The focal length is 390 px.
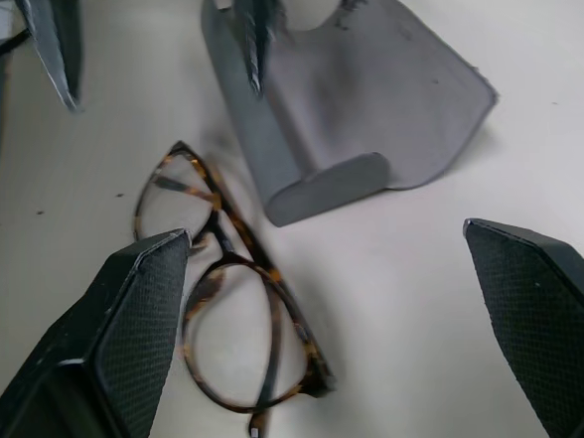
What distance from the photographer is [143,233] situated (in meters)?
0.176

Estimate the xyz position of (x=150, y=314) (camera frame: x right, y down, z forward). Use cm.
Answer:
(-2.7, 1.8, 7.4)

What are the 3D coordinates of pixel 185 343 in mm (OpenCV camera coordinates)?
(-41, 47, 149)

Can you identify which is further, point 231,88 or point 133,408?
point 231,88

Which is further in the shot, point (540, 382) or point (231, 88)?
point (231, 88)

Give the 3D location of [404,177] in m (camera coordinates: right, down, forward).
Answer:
(0.054, -0.020, 0.188)

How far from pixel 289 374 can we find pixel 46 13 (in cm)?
13.9

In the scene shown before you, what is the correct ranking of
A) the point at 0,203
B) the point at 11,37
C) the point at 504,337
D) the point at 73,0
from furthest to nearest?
the point at 11,37 > the point at 0,203 > the point at 73,0 > the point at 504,337

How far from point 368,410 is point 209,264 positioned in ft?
0.276

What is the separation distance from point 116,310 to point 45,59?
90mm

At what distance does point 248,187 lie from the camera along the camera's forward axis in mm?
191

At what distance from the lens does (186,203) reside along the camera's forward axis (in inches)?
7.32

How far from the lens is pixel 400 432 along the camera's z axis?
0.415 feet

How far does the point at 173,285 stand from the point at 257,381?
0.229ft

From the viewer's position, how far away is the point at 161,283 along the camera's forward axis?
8.1 centimetres

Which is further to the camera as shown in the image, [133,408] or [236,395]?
[236,395]

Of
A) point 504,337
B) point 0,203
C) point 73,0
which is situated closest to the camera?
point 504,337

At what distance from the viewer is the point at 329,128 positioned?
0.688ft

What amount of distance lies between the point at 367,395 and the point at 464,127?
125 millimetres

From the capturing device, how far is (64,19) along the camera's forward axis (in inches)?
4.78

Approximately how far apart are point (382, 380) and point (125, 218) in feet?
0.430

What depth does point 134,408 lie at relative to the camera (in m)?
0.066

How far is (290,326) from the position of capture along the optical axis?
15.1cm
